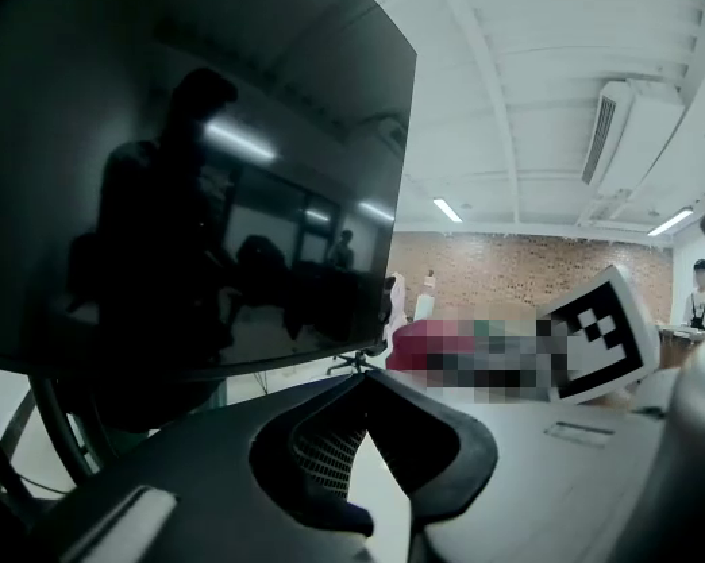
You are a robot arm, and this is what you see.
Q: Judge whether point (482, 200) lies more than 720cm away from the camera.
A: no
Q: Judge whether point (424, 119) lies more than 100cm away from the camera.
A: yes
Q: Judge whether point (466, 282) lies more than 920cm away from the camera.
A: no
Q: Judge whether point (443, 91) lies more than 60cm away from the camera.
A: yes
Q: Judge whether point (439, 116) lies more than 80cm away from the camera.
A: yes
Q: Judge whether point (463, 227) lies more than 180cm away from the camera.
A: yes
